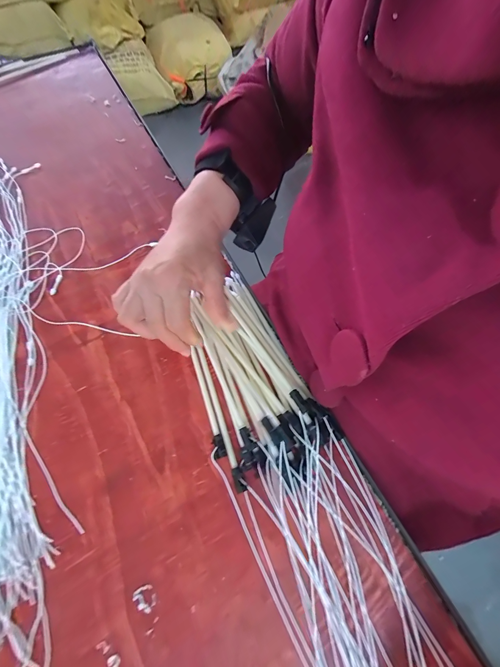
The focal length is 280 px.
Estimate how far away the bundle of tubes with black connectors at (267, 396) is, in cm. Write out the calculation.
Edge pixels: (192, 293), (303, 479)
Real size: about 24.1 cm
Apparent size = sqrt((303 - 192)^2 + (479 - 293)^2) = 217 px
Depth = focal length * real size / apparent size = 280 * 24.1 / 217 = 31.1 cm
